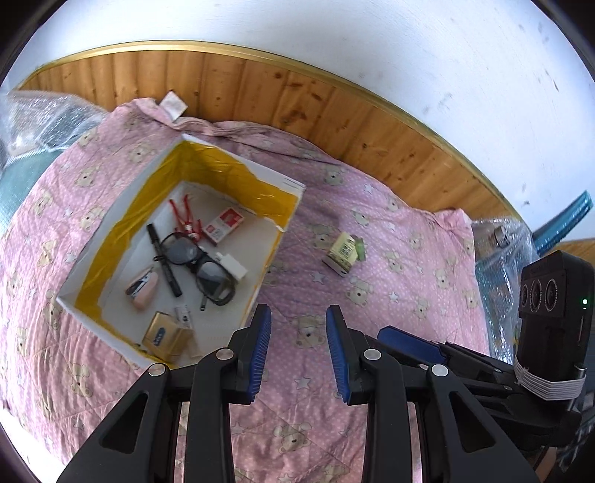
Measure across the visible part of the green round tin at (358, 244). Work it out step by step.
Actual size ≈ 5.0 cm
Opposite edges: (357, 236), (362, 260)
Size in pixels = √((362 − 357)² + (260 − 236)²) = 25 px
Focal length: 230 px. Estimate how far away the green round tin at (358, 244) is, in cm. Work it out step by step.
Distance = focal length × actual size ÷ size in pixels = 230 × 5.0 ÷ 25 = 46.0 cm
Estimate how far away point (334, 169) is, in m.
0.50
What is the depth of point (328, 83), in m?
0.35
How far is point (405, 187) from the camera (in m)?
0.55
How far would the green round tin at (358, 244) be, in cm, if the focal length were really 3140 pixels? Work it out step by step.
Distance = focal length × actual size ÷ size in pixels = 3140 × 5.0 ÷ 25 = 628.0 cm
